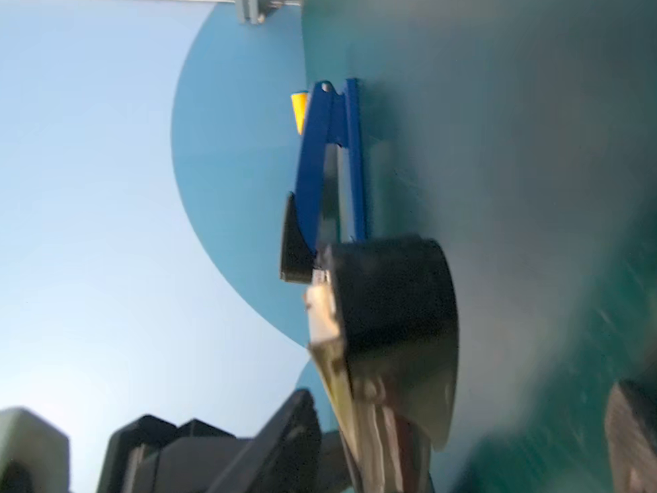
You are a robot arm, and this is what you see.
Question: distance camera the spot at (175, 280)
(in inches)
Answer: 31.2 in

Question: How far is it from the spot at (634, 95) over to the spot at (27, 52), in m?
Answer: 0.827 m

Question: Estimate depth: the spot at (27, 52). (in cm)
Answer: 72.2 cm

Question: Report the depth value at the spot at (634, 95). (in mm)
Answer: 76 mm

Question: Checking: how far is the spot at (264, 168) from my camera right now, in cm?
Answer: 77.6 cm

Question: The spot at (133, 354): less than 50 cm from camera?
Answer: no

